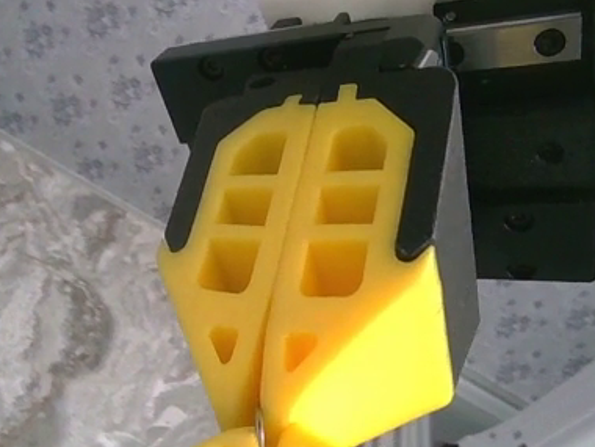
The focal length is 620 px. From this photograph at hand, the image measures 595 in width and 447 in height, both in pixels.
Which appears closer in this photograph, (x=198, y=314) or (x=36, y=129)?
(x=198, y=314)

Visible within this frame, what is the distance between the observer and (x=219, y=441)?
0.084 metres

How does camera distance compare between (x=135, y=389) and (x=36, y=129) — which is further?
(x=36, y=129)

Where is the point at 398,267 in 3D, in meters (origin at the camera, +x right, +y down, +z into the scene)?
(0.016, 0.007, 0.097)

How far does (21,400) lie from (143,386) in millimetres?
114

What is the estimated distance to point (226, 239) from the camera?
11.1cm

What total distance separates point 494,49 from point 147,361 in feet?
1.729

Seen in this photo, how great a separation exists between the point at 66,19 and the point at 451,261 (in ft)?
2.272

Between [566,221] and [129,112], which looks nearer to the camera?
[566,221]

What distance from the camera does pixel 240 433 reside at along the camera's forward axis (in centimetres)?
8.6

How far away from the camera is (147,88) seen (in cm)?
72.2

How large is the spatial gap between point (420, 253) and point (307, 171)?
0.091 feet

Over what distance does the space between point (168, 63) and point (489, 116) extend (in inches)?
3.01

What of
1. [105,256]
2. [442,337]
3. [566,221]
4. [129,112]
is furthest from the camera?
[129,112]

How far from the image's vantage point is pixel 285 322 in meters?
0.098

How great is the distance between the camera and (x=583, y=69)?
0.438 ft

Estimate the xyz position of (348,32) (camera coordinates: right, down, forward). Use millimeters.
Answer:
(11, -42, 136)

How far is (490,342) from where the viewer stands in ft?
2.812

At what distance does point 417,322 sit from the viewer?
0.099 metres

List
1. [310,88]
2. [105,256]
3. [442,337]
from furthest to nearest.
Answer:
[105,256] > [310,88] > [442,337]

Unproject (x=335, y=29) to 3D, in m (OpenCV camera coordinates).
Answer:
(0.008, -0.043, 0.138)

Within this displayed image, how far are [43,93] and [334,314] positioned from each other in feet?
2.444

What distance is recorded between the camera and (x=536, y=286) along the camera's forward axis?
79.6cm
